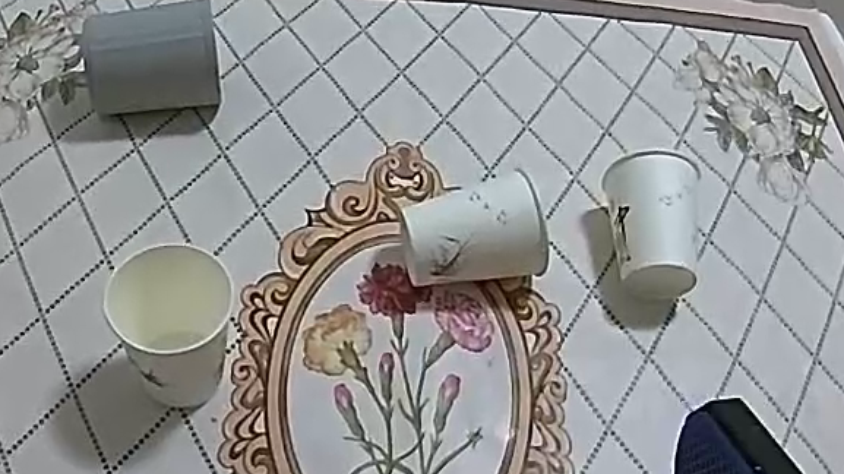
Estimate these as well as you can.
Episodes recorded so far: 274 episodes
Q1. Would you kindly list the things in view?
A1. White paper cups, a grey cup-like container, a patterned tablecloth, a dark object at the edge

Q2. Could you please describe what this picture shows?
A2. Three white paper cups and a grey cup-like container sit on a tabletop covered with a diamond-patterned floral cloth, with part of a dark object at the lower right.

Q3. Seen from the camera, which is farther off, the white paper cup at [473, 230] or the grey cup at [151, 62]?
A3. grey cup

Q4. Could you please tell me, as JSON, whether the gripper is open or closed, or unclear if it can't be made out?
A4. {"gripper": "unclear"}

Q5. From where this photo was taken, how far away is the cream cup at [170, 321]? Answer in cm. Digits only.
A5. 52.4

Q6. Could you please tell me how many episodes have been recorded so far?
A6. 274 episodes

